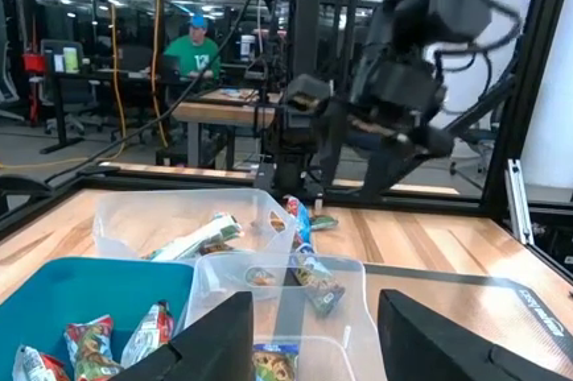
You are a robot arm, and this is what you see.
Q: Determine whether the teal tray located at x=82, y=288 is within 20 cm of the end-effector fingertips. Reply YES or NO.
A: NO.
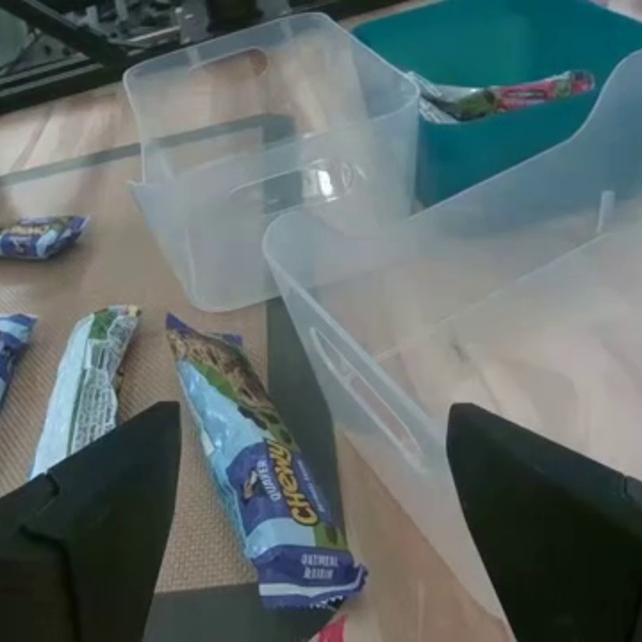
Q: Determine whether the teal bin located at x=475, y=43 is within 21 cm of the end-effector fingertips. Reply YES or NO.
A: NO.
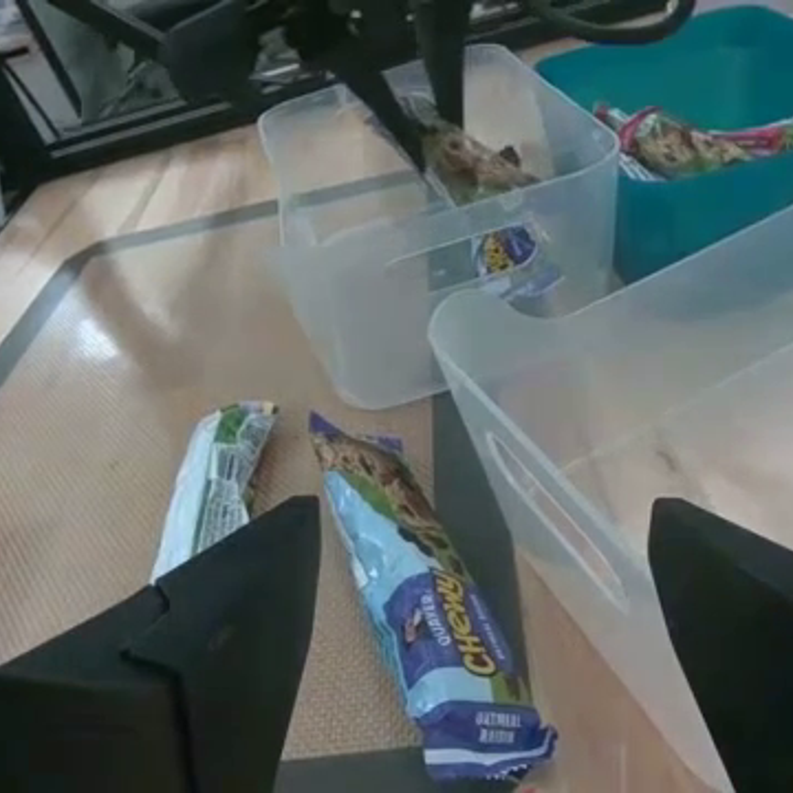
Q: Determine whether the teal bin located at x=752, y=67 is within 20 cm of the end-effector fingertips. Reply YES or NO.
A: NO.
